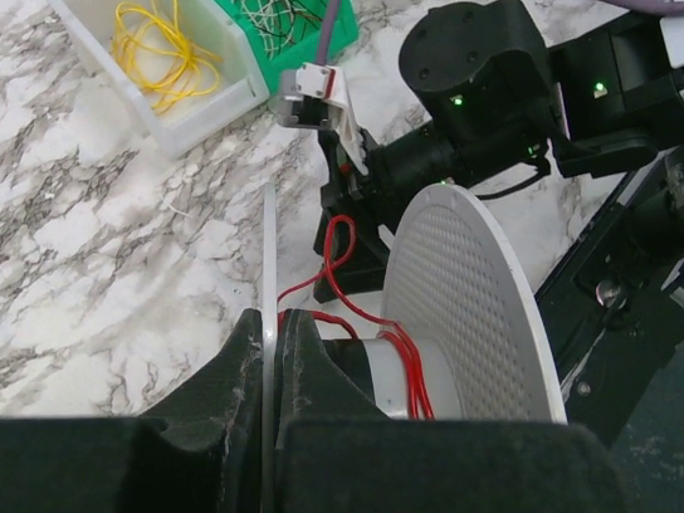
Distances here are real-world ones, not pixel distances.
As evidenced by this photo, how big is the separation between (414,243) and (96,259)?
367 millimetres

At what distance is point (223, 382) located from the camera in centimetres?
9.1

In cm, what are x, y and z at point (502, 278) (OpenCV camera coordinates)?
(4.2, 0.6, 14.7)

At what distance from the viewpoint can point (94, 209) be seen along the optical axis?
19.38 inches

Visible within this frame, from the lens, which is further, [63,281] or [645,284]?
[645,284]

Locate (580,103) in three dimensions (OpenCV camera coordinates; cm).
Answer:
(13.7, -8.9, 32.3)

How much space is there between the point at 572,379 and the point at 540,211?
16.8 centimetres

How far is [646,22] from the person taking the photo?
30.7 cm

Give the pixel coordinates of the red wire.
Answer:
[357,307]

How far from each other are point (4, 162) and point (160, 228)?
163 millimetres

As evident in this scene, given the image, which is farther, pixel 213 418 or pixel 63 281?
pixel 63 281

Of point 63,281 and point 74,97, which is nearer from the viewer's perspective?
point 63,281

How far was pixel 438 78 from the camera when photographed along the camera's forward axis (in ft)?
0.978

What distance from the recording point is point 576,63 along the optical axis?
1.048ft

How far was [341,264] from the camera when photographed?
1.366 ft

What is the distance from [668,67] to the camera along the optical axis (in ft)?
0.997

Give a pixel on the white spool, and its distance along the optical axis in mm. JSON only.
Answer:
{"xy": [473, 309], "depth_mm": 162}

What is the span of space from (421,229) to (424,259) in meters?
0.012

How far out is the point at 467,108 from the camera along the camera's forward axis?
1.005 feet
